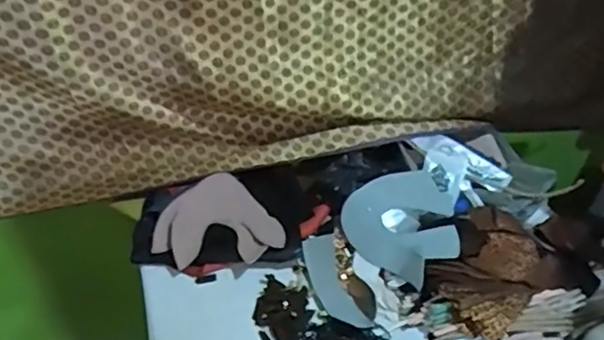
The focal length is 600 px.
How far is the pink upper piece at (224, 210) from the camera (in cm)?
91.4
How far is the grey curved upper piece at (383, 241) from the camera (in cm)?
91.0
